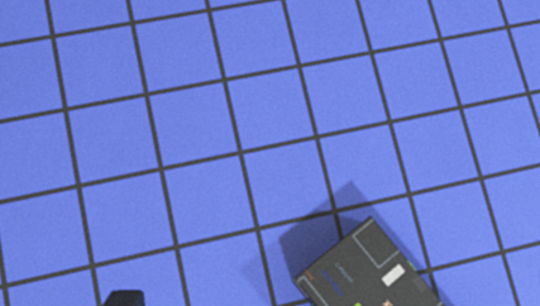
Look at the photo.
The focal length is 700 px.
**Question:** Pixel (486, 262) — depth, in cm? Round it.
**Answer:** around 39 cm

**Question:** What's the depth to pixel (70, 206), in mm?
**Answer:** around 396 mm

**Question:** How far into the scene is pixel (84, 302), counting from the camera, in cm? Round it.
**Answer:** around 38 cm

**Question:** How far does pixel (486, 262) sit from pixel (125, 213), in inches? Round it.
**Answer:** around 8 in

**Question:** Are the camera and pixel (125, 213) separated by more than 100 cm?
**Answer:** no

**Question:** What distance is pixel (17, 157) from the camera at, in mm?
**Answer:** around 402 mm

